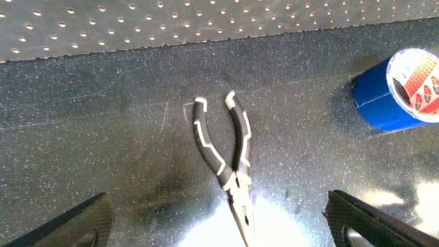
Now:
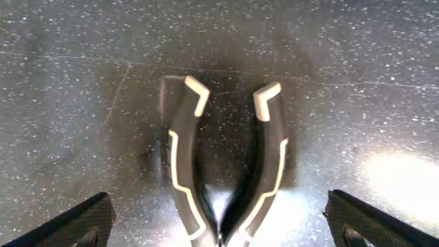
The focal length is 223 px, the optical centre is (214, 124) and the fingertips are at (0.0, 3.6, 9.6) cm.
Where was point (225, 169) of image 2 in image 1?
[224, 139]
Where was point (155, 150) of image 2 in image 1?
[188, 139]
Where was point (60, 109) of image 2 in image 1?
[137, 131]
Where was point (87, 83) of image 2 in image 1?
[149, 116]
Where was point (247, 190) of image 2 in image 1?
[238, 144]
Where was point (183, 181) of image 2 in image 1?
[207, 141]
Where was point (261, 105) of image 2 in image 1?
[229, 101]
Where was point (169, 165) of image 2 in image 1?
[198, 137]
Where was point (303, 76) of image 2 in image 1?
[242, 90]
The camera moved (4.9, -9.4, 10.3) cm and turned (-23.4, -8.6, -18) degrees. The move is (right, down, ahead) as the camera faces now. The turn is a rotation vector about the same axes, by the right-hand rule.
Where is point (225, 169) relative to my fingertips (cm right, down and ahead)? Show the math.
Same point in image 1: (224, 139)
Lens distortion: small
Without the rotation = (224, 139) rotated by (23.4, 8.6, 18) degrees = (269, 54)
Shift in y = 54 - 169 = -115 px
Pixels from centre = 54 - 124 = -70 px
Depth = (focal length * move down - pixels from centre * move ahead) / shift = (223 * (-9.4) - (-70) * 10.3) / (-115) = (-2096.2 - (-721)) / (-115) = -1375.2 / (-115) = 12.0 cm
Right of the camera = (x - centre x) * depth / focal length = (225 - 214) * 12.0 / 223 = 0.6 cm
Down from the camera = (y - centre y) * depth / focal length = (169 - 124) * 12.0 / 223 = 2.4 cm
From the fingertips = (right, down, depth) - fingertips = (0.6, 2.4, 12.0) - (0.0, 3.6, 9.6) = (0.6, -1.2, 2.4) cm
Would closing now pinch that exact spot? no
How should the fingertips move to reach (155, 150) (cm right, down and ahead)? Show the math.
Same point in image 1: (188, 139)
Lens distortion: small
Without the rotation = (188, 139) rotated by (23.4, 8.6, 18) degrees = (232, 42)
Shift in y = 42 - 150 = -108 px
Pixels from centre = 42 - 124 = -82 px
Depth = (focal length * move down - pixels from centre * move ahead) / shift = (223 * (-9.4) - (-82) * 10.3) / (-108) = (-2096.2 - (-844.6)) / (-108) = -1251.6 / (-108) = 11.6 cm
Right of the camera = (x - centre x) * depth / focal length = (155 - 214) * 11.6 / 223 = -3.1 cm
Down from the camera = (y - centre y) * depth / focal length = (150 - 124) * 11.6 / 223 = 1.4 cm
From the fingertips = (right, down, depth) - fingertips = (-3.1, 1.4, 11.6) - (0.0, 3.6, 9.6) = (-3.1, -2.2, 2.0) cm
Would closing now pinch that exact spot? no
